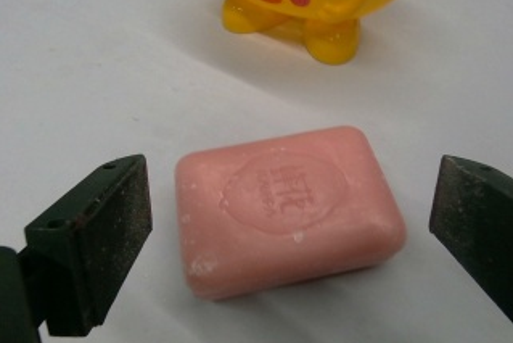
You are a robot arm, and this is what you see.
The soap bar lies at roughly 11.8 cm from the camera.
From the image, the width of the soap bar is estimated at 5.1 cm.
Judging from the image, the soap bar is about 7.4 cm long.
